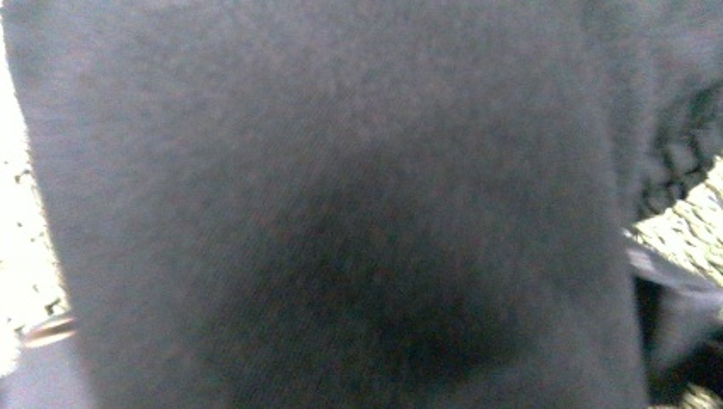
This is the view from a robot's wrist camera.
Depth of pixel (24, 203) from the viewer? Round it.

About 0.12 metres

Range to pixel (5, 162)? Round it.

About 0.12 metres

what is distance of pixel (28, 270) to the camera
Round it.

About 0.11 metres

Find the real distance, not the image one, between pixel (5, 162) and pixel (28, 270). Round it.

About 0.04 metres

